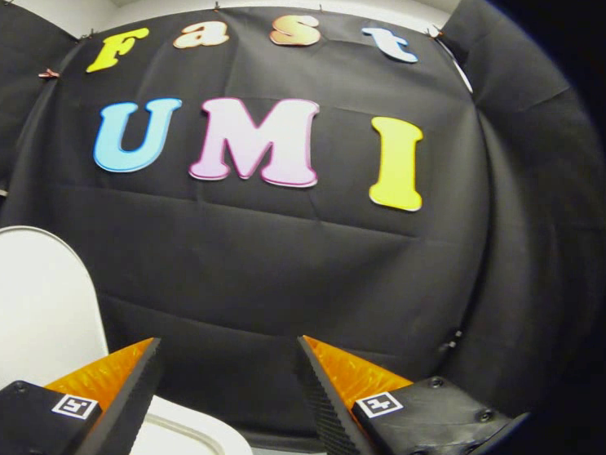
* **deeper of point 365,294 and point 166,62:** Point 166,62.
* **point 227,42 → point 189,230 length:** 35 inches.
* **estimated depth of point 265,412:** 25 inches.
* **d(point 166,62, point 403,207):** 43 inches.
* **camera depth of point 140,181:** 28 inches.
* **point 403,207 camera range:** 28 inches.
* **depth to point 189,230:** 28 inches.
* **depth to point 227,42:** 32 inches.
